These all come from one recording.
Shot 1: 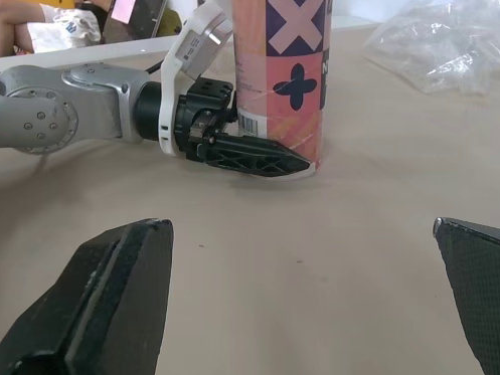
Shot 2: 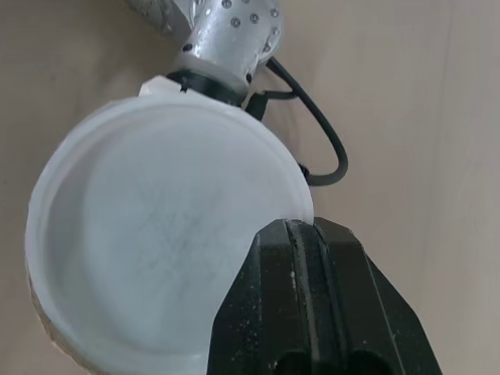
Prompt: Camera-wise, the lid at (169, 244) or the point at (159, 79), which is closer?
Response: Between the lid at (169, 244) and the point at (159, 79), the one that comes first in depth is the lid at (169, 244).

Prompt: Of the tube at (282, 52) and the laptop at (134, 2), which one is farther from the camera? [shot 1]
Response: Of the laptop at (134, 2) and the tube at (282, 52), the camera is farther from the laptop.

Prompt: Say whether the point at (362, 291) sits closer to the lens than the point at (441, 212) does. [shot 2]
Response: yep

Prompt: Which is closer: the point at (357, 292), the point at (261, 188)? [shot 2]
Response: Between the point at (357, 292) and the point at (261, 188), the one more in the foreground is the point at (357, 292).

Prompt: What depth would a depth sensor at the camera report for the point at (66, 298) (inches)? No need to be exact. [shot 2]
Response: Along the camera's viewing axis, the point at (66, 298) is 4 in out.

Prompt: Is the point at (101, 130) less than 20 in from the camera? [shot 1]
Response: yep

